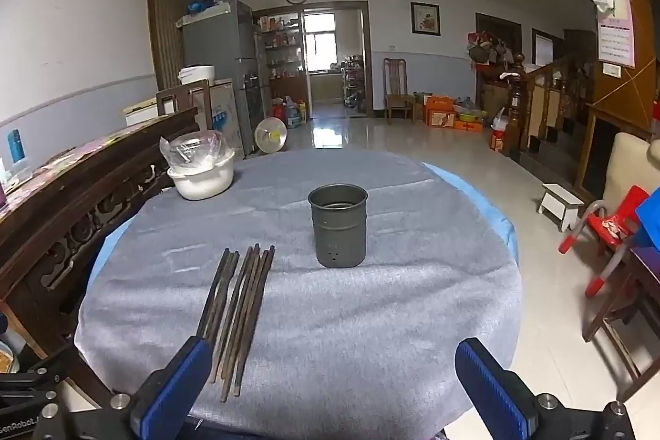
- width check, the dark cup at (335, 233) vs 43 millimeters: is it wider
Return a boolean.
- True
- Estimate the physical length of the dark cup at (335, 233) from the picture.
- 124 millimeters.
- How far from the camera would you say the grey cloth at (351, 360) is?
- 300 millimeters.
